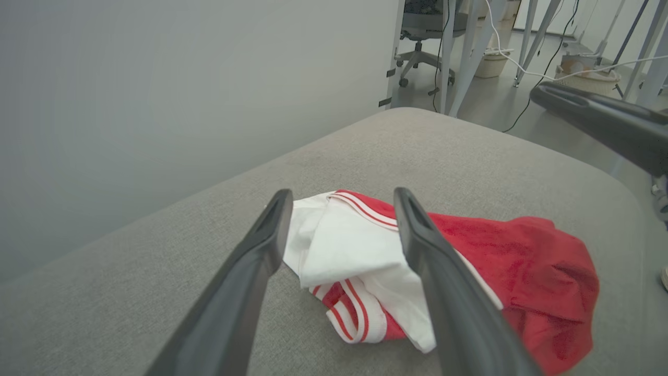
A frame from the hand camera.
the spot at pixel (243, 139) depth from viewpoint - 56.1 centimeters.
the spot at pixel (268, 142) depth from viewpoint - 60.7 centimeters.
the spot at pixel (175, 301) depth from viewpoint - 20.2 centimeters.
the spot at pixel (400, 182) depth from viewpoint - 35.9 centimeters.
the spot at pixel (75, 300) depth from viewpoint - 19.6 centimeters.
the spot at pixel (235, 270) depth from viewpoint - 7.1 centimeters.
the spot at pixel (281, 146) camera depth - 63.6 centimeters.
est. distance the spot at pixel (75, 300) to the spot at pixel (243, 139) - 41.1 centimeters.
